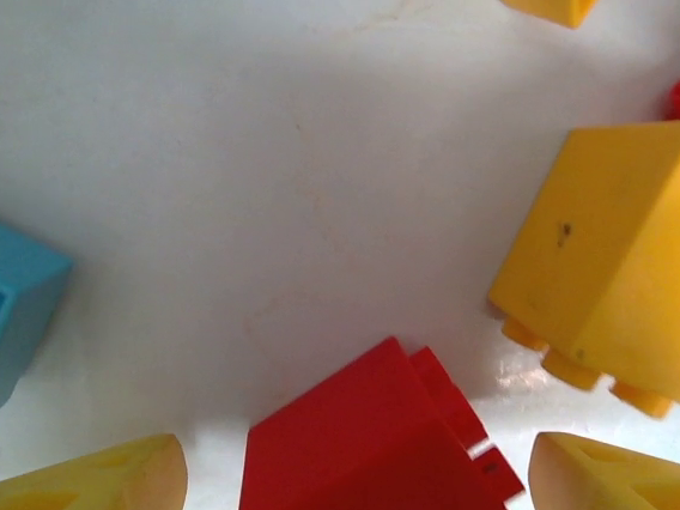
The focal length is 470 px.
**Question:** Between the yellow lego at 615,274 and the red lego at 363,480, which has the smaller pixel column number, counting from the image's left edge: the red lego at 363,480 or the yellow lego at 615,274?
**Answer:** The red lego.

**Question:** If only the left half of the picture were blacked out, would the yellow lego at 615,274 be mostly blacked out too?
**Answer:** No.

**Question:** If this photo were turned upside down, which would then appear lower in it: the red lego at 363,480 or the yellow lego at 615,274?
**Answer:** The yellow lego.

